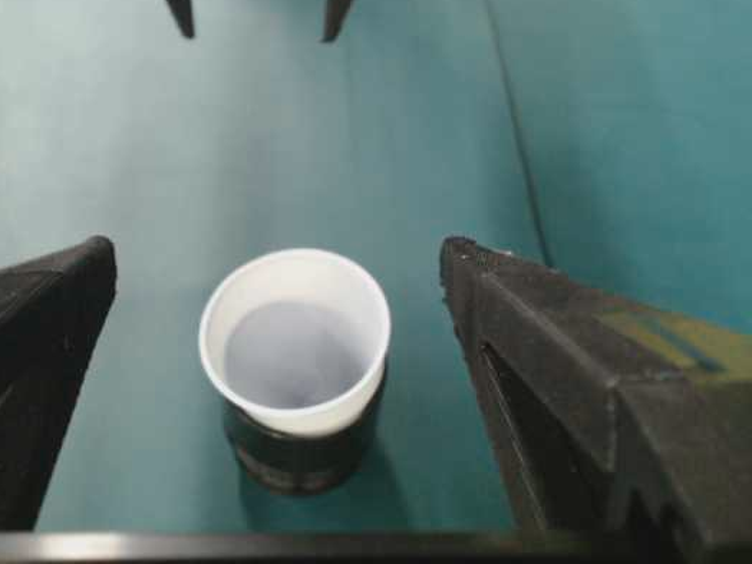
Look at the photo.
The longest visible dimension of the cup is 11 centimeters.
